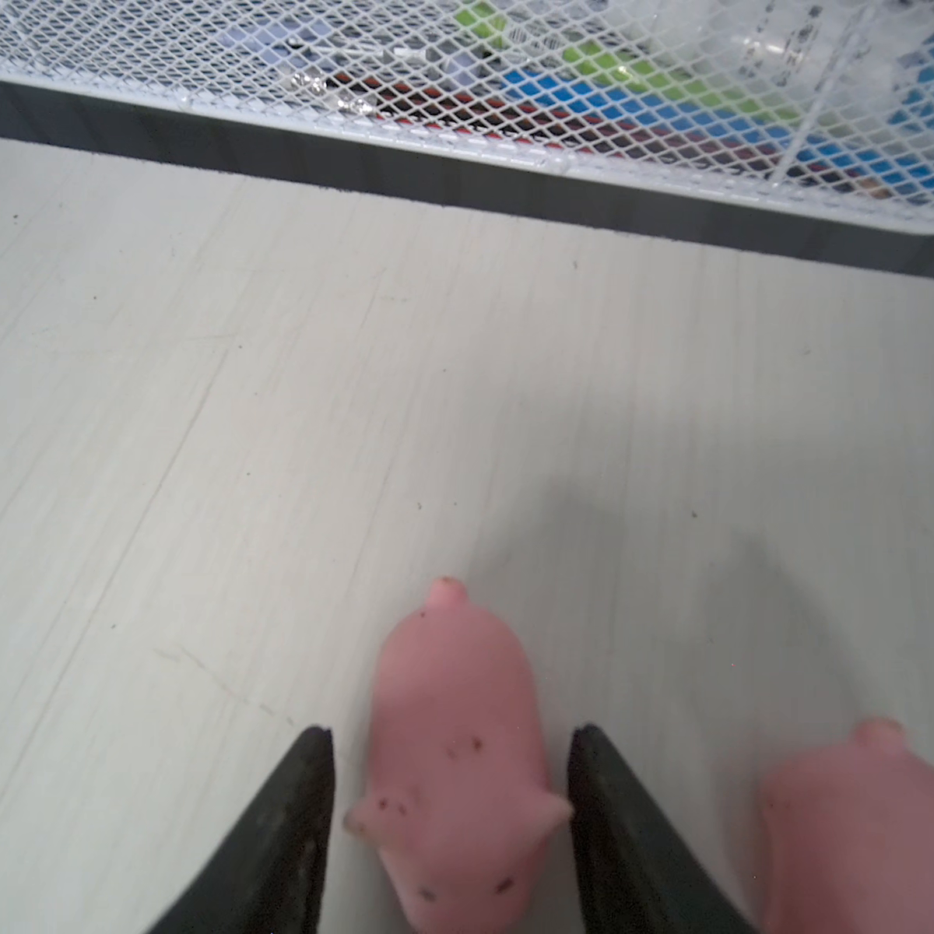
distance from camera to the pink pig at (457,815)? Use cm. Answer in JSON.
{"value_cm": 7.7}

